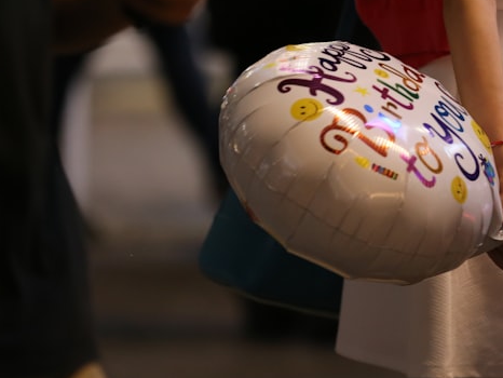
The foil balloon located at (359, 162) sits 3228 millimetres from the camera.
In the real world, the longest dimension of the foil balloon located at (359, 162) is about 413 millimetres.
